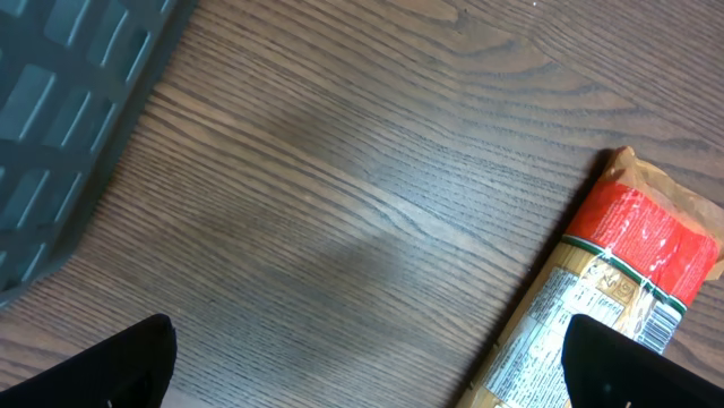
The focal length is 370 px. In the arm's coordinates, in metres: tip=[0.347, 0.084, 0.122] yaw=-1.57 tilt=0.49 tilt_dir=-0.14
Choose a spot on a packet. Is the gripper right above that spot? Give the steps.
Packet: at (635, 258)
Where the gripper would land: (345, 265)
Error right in the image ≈ 0.161 m
Error up in the image ≈ 0.007 m
Image right, in the arm's axes = (cos(yaw), sin(yaw)) = (cos(-1.57), sin(-1.57)) = (0.001, -1.000)
Image up, in the arm's axes = (-sin(yaw), cos(yaw)) = (1.000, 0.001)
Move = error right × image right + error up × image up = 0.161 × (0.001, -1.000) + 0.007 × (1.000, 0.001) = (0.007, -0.161) m
Target = tip + move = (0.347, 0.084) + (0.007, -0.161) = (0.354, -0.077) m
Distance to move = √(0.007² + (-0.161)²) = 0.161 m
Lined up (within 0.02 m)? 0.161 ≥ 0.02, so no
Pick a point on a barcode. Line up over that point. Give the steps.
Barcode: at (664, 317)
Where the gripper would land: (345, 265)
Error right in the image ≈ 0.181 m
Error up in the image ≈ -0.027 m
Image right, in the arm's axes = (cos(yaw), sin(yaw)) = (cos(-1.57), sin(-1.57)) = (0.001, -1.000)
Image up, in the arm's axes = (-sin(yaw), cos(yaw)) = (1.000, 0.001)
Move = error right × image right + error up × image up = 0.181 × (0.001, -1.000) + (-0.027) × (1.000, 0.001) = (-0.027, -0.181) m
Target = tip + move = (0.347, 0.084) + (-0.027, -0.181) = (0.320, -0.097) m
Distance to move = √((-0.027)² + (-0.181)²) = 0.183 m
Lined up before the move (within 0.02 m)? 0.183 ≥ 0.02, so no
